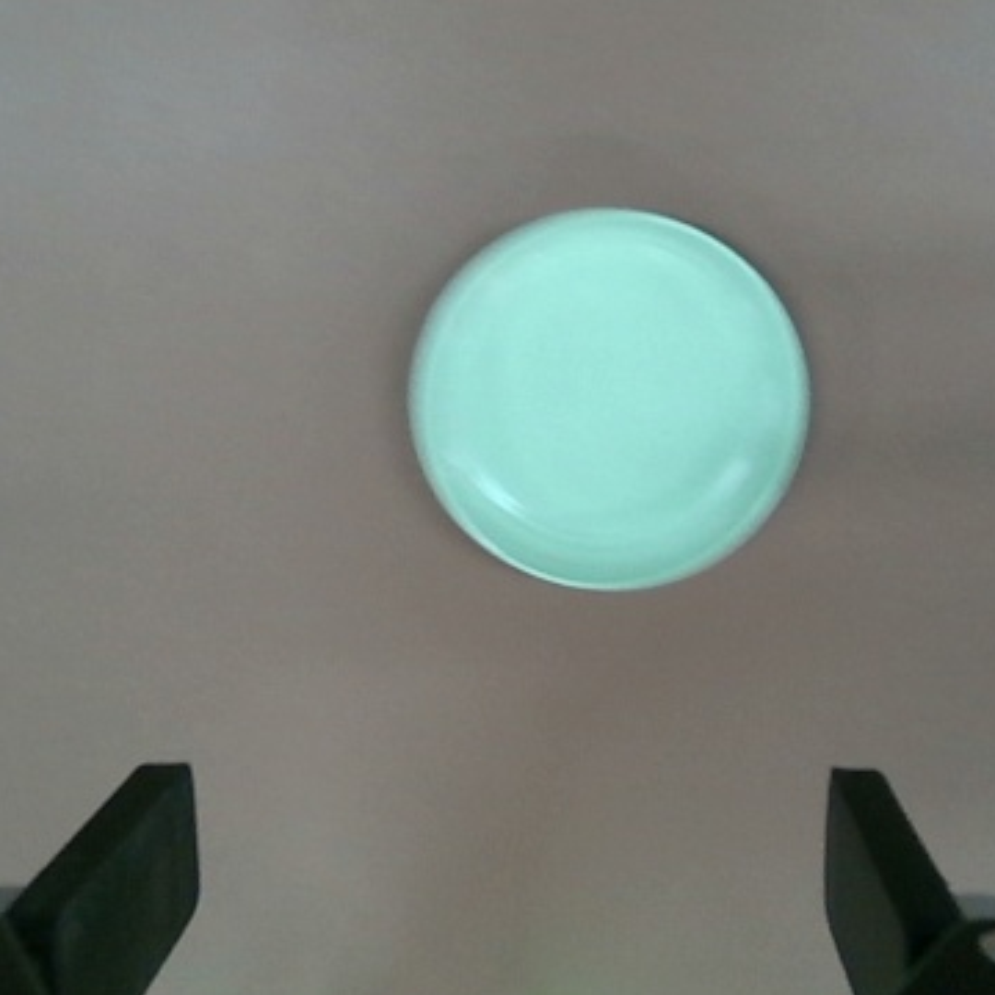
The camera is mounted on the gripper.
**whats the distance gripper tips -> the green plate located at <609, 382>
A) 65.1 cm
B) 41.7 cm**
B

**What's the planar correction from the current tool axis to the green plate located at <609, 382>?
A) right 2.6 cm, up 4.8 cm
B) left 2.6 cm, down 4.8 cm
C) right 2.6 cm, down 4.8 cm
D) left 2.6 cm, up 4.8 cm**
A

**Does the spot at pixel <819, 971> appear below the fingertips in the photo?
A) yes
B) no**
A

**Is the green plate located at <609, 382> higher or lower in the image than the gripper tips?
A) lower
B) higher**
B

